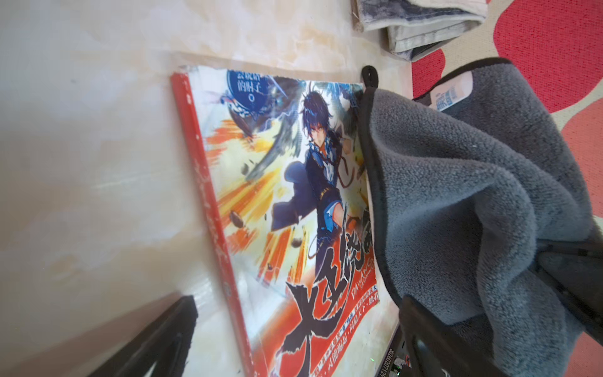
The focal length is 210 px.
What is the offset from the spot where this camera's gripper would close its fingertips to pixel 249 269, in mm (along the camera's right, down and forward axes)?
(-26, -8, 18)

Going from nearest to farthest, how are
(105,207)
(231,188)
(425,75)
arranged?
1. (105,207)
2. (231,188)
3. (425,75)

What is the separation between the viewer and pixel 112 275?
0.263 feet

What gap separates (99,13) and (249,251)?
11.0 centimetres

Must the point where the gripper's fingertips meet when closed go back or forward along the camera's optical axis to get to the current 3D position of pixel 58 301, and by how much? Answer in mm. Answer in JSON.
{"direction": "back", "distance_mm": 25}

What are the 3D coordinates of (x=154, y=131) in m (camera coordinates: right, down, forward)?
(-0.061, -0.021, 0.090)

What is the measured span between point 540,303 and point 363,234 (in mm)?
113

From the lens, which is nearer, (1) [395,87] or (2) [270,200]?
(2) [270,200]

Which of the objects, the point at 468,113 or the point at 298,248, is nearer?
the point at 298,248

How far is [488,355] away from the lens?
5.44 inches

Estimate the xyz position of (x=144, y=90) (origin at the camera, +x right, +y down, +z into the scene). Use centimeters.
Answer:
(-6.4, -3.7, 8.8)

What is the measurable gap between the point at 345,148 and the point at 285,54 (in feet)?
0.27

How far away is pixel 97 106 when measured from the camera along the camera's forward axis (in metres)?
0.08

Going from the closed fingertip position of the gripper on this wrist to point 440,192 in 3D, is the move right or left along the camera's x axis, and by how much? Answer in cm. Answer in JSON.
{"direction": "right", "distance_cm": 8.9}

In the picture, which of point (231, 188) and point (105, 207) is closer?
point (105, 207)

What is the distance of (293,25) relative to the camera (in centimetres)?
15.6

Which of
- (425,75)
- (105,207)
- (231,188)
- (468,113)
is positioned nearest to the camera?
(105,207)

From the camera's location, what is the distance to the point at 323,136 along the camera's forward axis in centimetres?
15.8

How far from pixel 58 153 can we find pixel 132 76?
0.120 feet

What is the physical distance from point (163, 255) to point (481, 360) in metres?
0.12

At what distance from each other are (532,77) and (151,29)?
0.54 m

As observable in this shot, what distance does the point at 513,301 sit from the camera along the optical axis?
0.13m

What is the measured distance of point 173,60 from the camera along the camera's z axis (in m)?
0.10

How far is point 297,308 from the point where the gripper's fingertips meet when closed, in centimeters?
5.0

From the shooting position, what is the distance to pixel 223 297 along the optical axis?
0.11 metres

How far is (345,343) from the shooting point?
18.1 cm

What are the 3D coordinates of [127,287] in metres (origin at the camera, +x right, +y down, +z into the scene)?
(-0.067, 0.038, 0.083)
